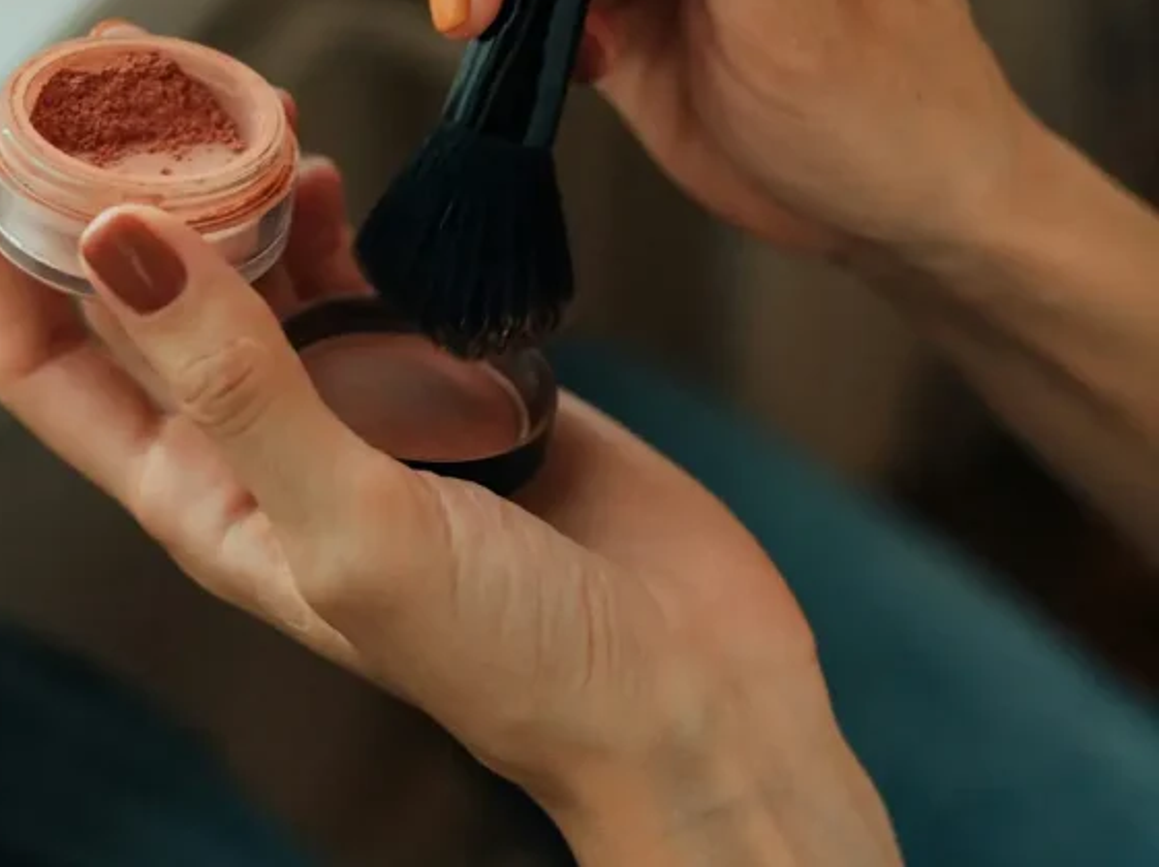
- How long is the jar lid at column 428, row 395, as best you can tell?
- 2.0 inches.
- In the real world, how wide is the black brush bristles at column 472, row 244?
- 1.3 inches.
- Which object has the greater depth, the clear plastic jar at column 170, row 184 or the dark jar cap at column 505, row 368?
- The dark jar cap.
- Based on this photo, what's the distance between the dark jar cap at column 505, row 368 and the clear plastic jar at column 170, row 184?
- 3.8 inches.
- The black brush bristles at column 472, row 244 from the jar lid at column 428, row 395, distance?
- 1.9 inches.
